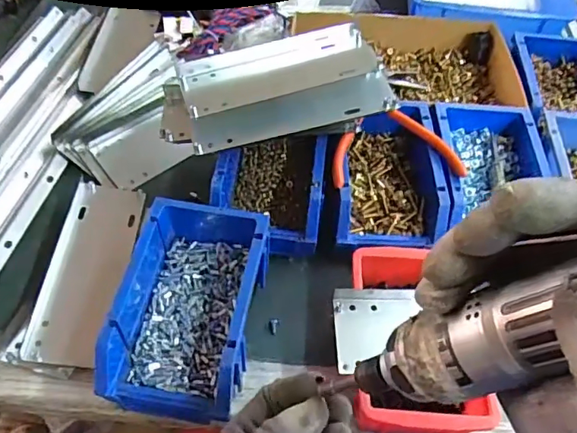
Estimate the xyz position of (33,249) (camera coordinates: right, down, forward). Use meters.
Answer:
(-0.242, 0.031, 0.480)

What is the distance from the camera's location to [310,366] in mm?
427

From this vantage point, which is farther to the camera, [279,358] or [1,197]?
[1,197]

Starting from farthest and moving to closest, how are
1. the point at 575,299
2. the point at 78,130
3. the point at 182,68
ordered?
the point at 78,130 → the point at 182,68 → the point at 575,299

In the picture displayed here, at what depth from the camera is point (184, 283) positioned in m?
0.441

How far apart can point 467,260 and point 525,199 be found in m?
0.038

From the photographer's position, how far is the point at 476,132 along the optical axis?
21.57 inches

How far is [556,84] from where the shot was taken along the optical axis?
62.5cm

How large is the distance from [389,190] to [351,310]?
159 mm

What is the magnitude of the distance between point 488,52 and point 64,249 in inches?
21.26

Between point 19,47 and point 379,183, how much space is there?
0.465 meters

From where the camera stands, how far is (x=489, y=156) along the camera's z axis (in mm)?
532

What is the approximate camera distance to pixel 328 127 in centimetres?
46.5

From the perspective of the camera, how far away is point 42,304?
1.388 ft

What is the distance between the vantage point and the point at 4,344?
0.411 meters

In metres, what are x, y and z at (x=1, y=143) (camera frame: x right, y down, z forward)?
(-0.298, -0.076, 0.525)

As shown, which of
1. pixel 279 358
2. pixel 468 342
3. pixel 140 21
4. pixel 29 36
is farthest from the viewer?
pixel 140 21

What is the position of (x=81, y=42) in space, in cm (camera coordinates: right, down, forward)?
(-26.3, -22.1, 64.4)

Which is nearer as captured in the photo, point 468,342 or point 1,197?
point 468,342

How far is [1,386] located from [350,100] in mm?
377

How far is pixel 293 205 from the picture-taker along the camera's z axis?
508mm

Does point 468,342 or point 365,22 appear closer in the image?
point 468,342

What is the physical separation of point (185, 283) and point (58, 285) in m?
0.110
